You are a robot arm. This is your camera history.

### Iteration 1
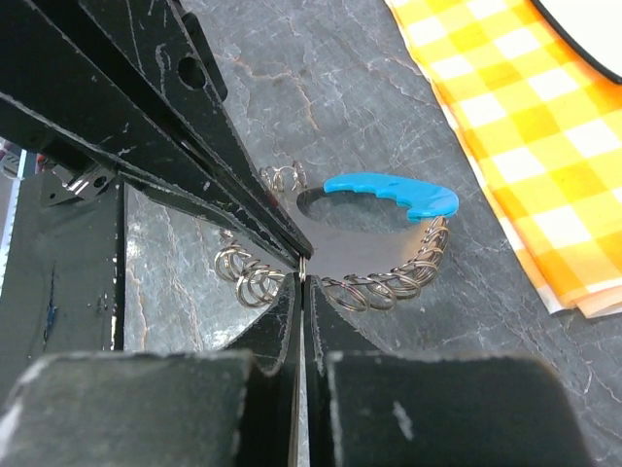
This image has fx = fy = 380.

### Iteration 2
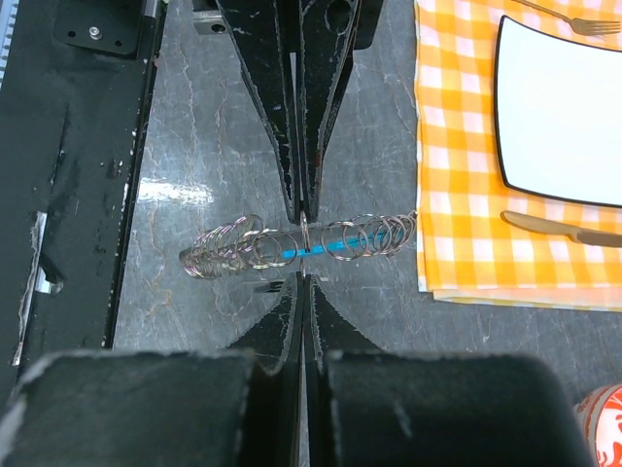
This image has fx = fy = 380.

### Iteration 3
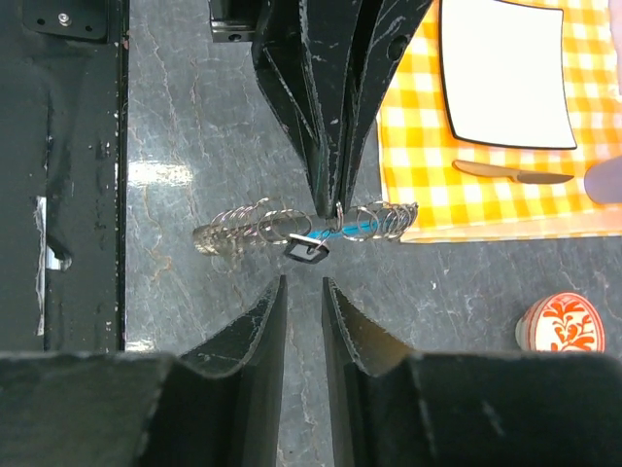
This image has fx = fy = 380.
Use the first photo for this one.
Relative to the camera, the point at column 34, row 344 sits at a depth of 30 cm.
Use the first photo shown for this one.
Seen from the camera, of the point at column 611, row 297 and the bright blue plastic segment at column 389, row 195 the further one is the bright blue plastic segment at column 389, row 195.

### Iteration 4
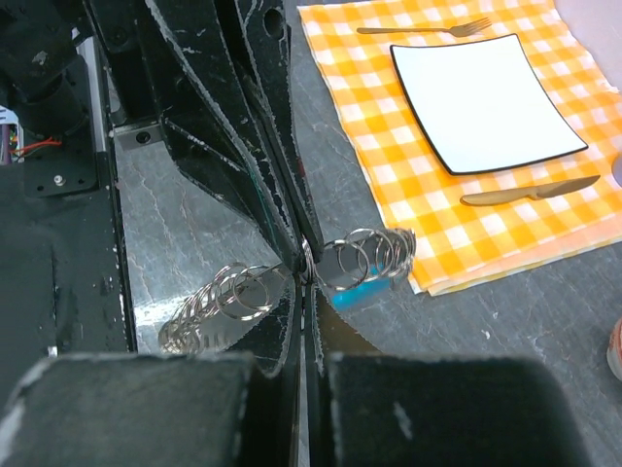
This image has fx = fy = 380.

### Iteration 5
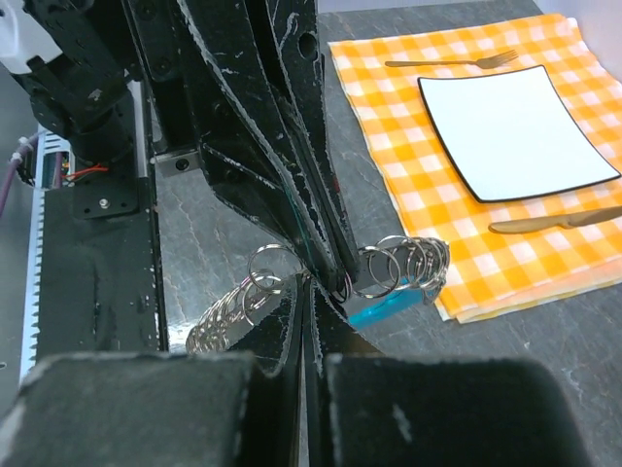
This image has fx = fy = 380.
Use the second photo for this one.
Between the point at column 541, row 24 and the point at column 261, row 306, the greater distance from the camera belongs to the point at column 541, row 24.
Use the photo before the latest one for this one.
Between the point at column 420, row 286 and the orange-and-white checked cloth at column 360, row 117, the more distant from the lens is the orange-and-white checked cloth at column 360, row 117.
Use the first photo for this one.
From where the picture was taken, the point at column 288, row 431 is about 6 cm away.
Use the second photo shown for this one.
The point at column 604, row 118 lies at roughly 48 cm from the camera.
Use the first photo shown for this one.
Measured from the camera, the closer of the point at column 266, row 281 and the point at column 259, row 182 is the point at column 259, row 182.
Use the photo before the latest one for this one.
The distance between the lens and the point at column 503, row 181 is 48 cm.
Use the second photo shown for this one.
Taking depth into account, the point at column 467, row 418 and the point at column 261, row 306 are 34 cm apart.
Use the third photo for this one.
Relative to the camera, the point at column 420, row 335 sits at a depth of 46 cm.
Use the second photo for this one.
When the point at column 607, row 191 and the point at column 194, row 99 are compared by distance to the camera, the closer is the point at column 194, row 99.
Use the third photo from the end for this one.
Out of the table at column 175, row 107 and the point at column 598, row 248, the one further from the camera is the point at column 598, row 248.
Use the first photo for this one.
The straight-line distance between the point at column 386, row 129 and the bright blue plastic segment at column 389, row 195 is 7 cm.
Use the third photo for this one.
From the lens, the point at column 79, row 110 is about 37 cm away.
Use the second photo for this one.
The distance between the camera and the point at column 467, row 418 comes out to 3 cm.
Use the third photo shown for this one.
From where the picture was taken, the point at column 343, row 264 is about 44 cm away.
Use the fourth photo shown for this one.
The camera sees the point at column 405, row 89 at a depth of 51 cm.
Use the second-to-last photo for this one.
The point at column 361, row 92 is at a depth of 51 cm.
